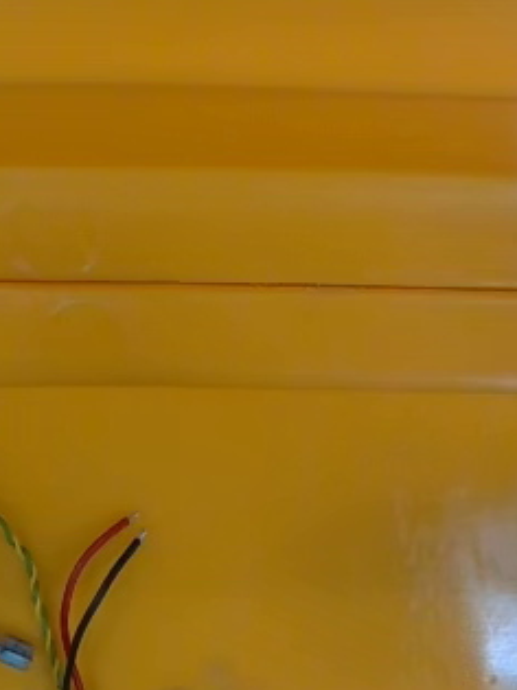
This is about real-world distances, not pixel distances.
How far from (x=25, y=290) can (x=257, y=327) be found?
0.102 ft

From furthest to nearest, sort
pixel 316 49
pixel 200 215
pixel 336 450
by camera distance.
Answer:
pixel 336 450
pixel 316 49
pixel 200 215

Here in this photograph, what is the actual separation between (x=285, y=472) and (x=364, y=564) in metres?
0.033

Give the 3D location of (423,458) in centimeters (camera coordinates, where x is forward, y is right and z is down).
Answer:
(20.1, 3.8, 2.6)

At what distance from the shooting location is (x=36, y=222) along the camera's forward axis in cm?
11.0

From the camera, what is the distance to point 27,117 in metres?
0.149

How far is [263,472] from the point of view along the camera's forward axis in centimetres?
19.8

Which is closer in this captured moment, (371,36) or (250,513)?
(371,36)

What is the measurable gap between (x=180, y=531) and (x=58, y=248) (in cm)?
10.6

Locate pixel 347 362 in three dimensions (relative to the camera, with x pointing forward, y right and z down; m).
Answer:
(0.121, 0.012, 0.003)

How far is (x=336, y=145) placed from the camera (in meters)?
0.138

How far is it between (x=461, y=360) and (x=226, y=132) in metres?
0.055

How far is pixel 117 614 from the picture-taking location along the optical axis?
0.207m

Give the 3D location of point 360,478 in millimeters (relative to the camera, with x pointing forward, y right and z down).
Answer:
(201, 23, 31)

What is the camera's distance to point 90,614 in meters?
0.206

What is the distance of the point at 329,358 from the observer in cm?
12.0

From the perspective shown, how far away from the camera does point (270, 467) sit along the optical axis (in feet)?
0.649

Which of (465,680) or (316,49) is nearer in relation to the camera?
(316,49)

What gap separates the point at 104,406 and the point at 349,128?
79 mm

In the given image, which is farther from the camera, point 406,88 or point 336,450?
point 336,450

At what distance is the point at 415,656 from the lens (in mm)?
221

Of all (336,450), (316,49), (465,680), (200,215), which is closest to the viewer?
(200,215)

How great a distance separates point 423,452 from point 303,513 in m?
0.031
